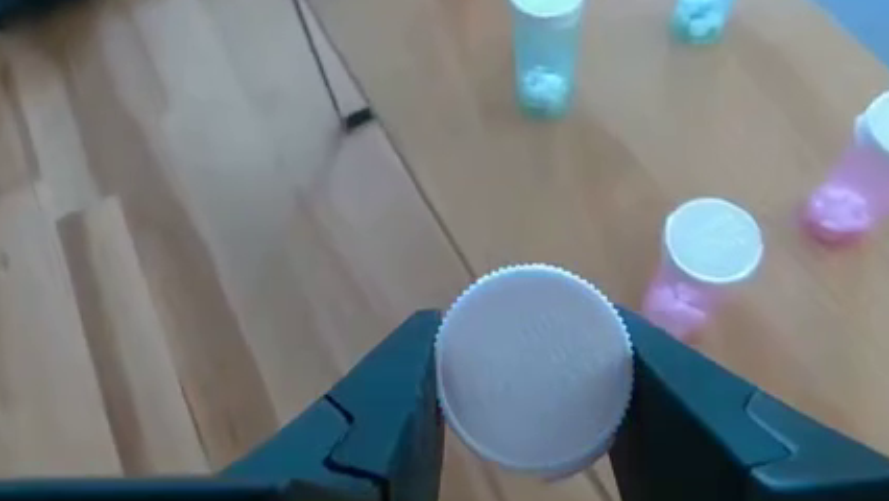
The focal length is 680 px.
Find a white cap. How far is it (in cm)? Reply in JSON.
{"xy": [535, 351], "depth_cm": 8.7}
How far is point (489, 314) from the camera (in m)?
0.089
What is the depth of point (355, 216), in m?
0.442
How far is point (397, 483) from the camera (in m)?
0.064
